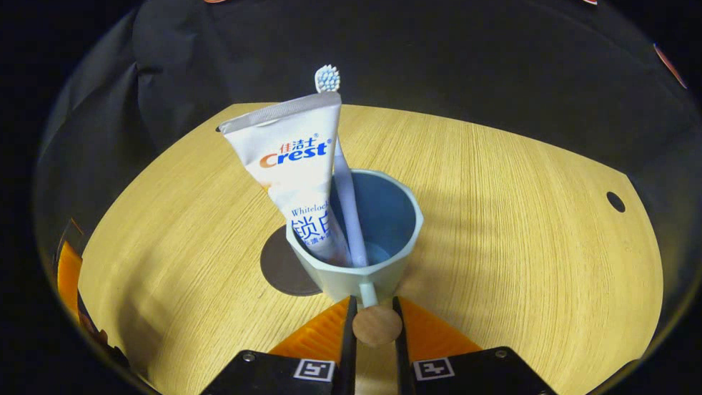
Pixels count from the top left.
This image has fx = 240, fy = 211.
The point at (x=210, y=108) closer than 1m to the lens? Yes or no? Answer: yes
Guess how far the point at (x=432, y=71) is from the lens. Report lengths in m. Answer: About 0.358m from the camera.
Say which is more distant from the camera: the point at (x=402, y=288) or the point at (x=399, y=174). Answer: The more distant is the point at (x=399, y=174).
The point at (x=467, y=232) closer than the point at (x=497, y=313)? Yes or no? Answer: no
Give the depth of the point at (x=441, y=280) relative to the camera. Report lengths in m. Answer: Maybe 0.204m.
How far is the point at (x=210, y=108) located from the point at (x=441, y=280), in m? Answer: They're about 0.789m apart.
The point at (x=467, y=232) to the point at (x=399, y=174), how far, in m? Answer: approx 0.137m
